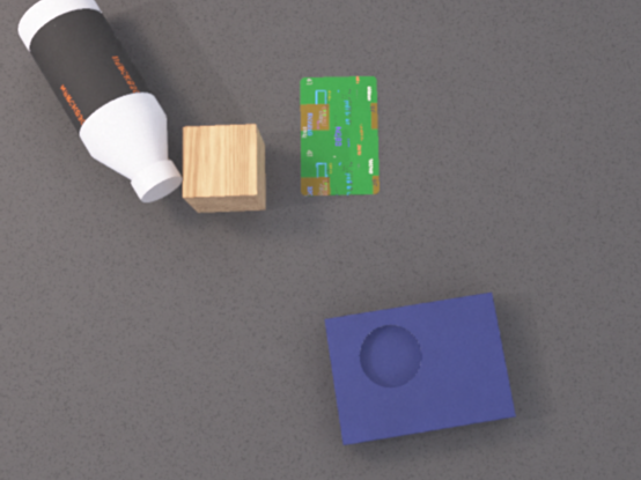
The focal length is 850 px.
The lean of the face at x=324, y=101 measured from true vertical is 90 deg.
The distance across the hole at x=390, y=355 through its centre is 40 millimeters.
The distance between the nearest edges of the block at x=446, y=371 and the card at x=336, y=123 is 81 millimeters.
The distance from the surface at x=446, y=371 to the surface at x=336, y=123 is 187 millimeters.
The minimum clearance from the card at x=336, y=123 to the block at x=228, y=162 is 24 millimeters.
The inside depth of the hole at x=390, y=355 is 6 millimeters.
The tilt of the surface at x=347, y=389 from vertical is 90 deg.
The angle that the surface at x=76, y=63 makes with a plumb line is 86 deg.
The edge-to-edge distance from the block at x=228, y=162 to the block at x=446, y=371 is 87 millimeters.
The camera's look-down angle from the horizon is 79 deg.
